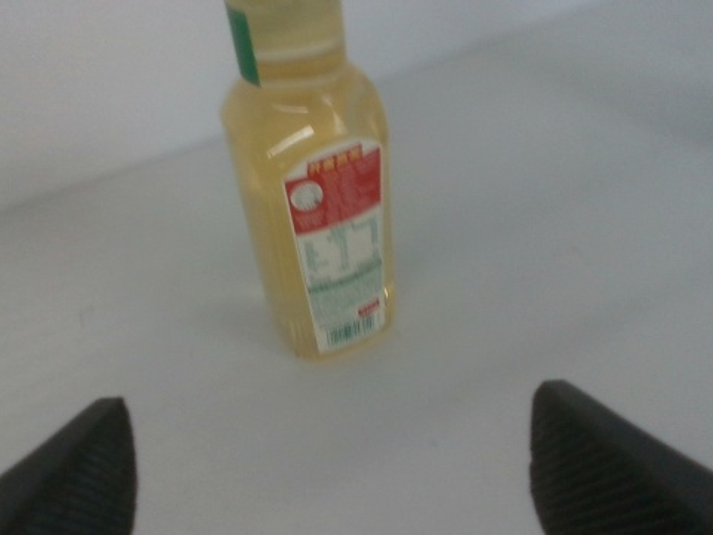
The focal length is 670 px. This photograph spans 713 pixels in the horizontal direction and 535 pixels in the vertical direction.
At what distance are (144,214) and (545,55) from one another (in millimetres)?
323

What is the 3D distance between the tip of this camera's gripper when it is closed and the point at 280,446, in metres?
0.195

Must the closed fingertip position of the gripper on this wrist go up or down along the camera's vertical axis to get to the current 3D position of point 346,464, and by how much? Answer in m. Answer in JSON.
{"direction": "down", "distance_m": 0.055}

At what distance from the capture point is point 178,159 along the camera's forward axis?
471 millimetres

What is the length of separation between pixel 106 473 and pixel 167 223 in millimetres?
336

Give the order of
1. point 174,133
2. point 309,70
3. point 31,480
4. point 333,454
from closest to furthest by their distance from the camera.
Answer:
point 31,480 → point 309,70 → point 333,454 → point 174,133

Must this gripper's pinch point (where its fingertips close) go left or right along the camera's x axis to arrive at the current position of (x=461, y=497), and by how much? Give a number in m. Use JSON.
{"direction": "right", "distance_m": 0.047}

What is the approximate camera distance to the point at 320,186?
0.261 meters

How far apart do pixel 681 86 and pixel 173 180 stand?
354 millimetres

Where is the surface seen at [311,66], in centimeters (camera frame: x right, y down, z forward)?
(-1.6, -7.3, 24.2)

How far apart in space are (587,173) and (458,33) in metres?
0.181

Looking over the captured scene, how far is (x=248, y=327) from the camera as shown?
35.7 centimetres

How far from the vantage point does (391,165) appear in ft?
1.465

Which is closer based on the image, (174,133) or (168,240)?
(168,240)

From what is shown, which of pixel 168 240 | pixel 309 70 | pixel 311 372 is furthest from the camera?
pixel 168 240

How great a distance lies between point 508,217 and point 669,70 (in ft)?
0.643

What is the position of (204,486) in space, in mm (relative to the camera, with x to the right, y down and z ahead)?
(-67, 96, 293)

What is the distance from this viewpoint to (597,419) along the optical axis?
102mm

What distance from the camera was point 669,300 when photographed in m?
0.347

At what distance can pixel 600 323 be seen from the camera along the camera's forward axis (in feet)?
1.119

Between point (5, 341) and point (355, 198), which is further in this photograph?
point (5, 341)

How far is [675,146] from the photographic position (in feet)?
1.423

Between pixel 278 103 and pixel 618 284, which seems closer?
pixel 278 103

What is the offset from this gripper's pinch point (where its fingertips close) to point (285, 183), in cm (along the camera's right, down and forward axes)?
(-2.3, -6.3, 13.6)

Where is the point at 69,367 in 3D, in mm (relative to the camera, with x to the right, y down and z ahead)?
(-151, 53, 345)

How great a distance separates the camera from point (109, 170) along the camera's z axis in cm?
47.6
